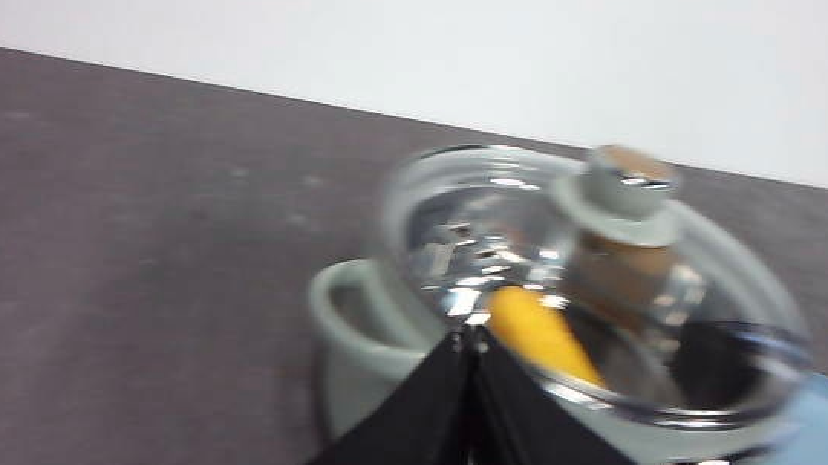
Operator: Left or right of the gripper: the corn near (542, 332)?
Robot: Right.
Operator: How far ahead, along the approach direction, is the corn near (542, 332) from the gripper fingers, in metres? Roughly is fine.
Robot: ~0.23 metres.
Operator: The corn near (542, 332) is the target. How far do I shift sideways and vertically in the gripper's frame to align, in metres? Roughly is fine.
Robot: Right 0.04 metres / down 0.13 metres.
